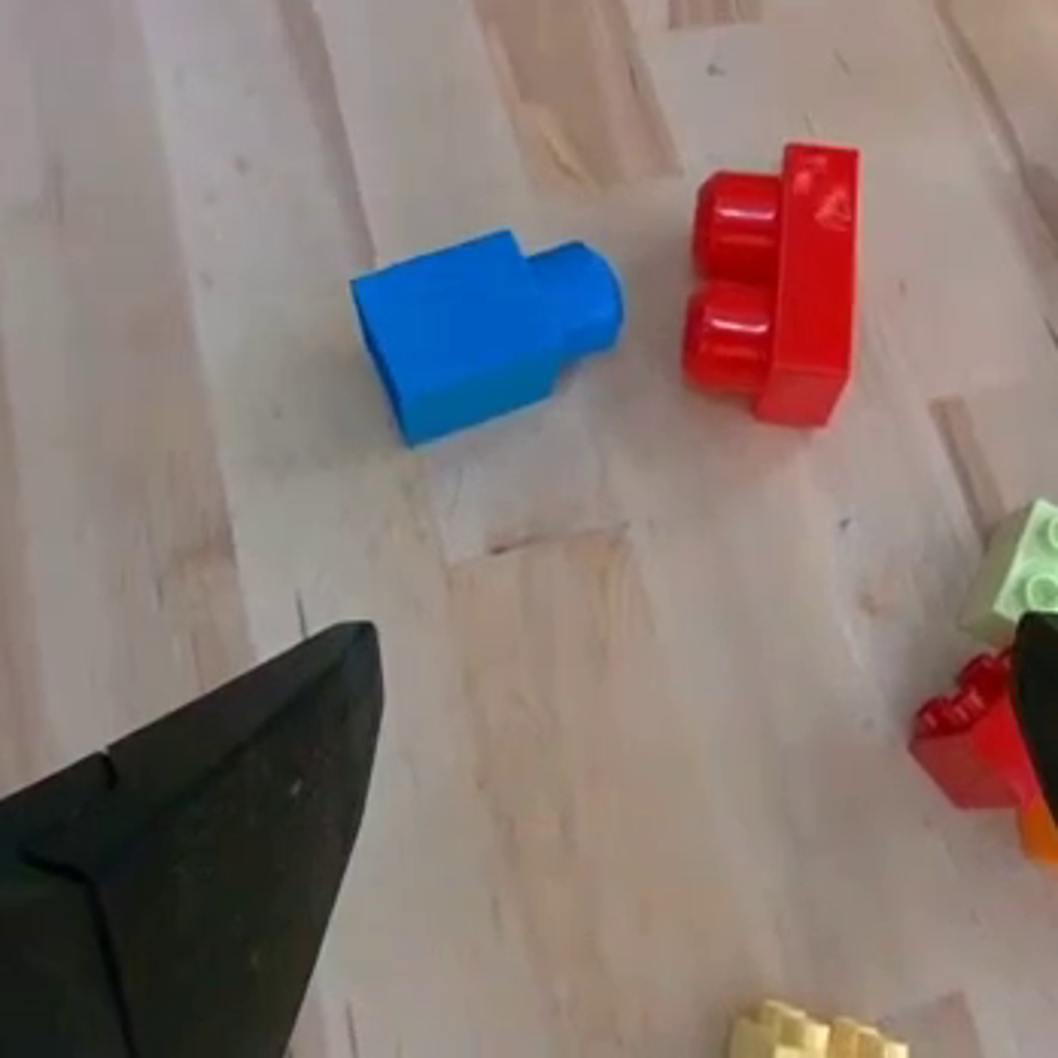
In the real world, how long is the blue block at pixel (x=475, y=332), in millimeters?

60 mm.

From where this photo was taken, how far away is the blue block at pixel (x=475, y=332), in millimeters?

217 mm.

How wide is the blue block at pixel (x=475, y=332) from the gripper's point of view, in millimeters?

41 mm.

From end to end, how long is the red block at pixel (x=779, y=281), in millimeters?

65 mm.

What's the camera depth reading for the red block at pixel (x=779, y=281), in millimeters?

232 mm.

Say the depth of the table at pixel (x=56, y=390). Report lengths in millimeters.

232 mm.

